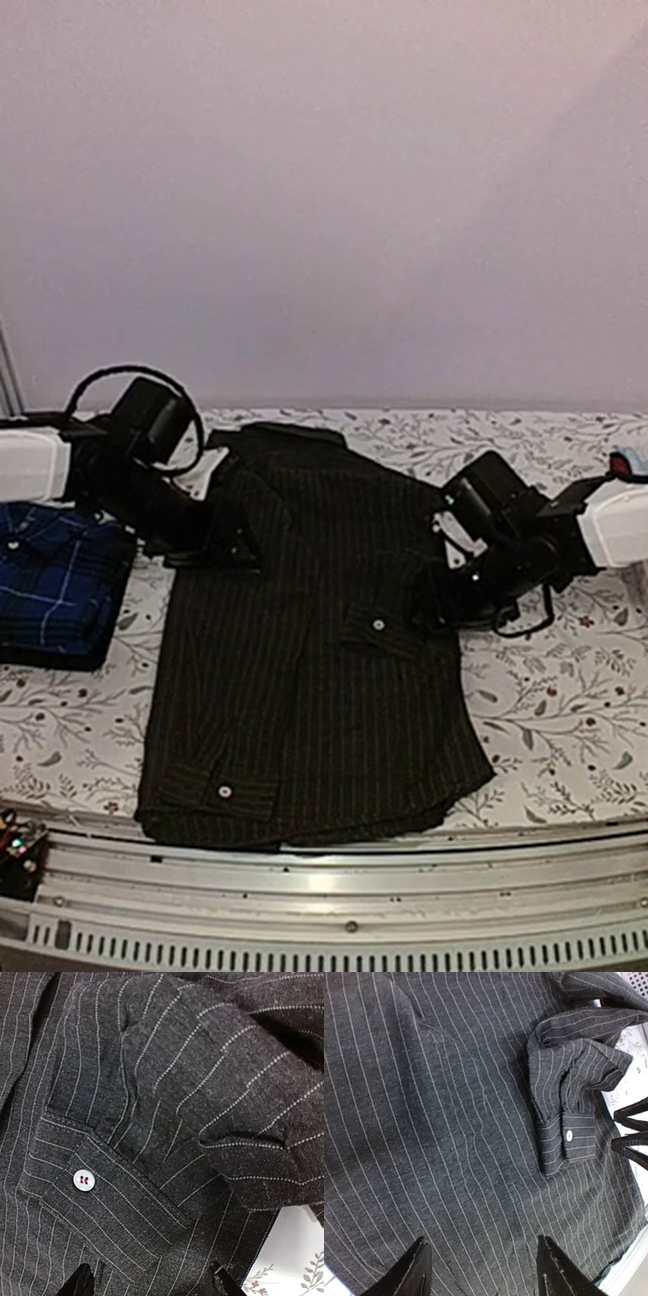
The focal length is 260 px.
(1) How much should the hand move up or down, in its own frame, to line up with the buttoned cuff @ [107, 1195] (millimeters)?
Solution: up: 9
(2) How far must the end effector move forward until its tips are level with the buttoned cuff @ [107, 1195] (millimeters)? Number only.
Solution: 41
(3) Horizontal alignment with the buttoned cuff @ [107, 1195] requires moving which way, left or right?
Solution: left
